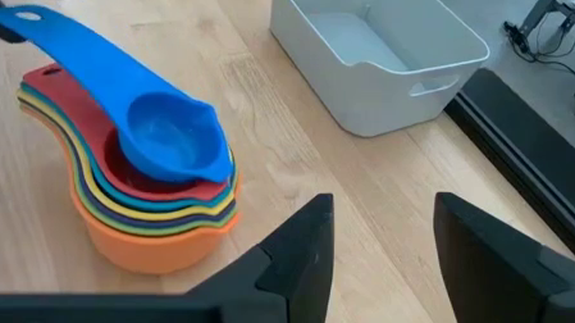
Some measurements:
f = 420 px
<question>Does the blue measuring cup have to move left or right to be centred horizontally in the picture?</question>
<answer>right</answer>
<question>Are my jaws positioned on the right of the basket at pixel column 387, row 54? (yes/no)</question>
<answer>no</answer>
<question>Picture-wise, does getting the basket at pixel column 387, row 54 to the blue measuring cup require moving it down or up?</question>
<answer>down</answer>
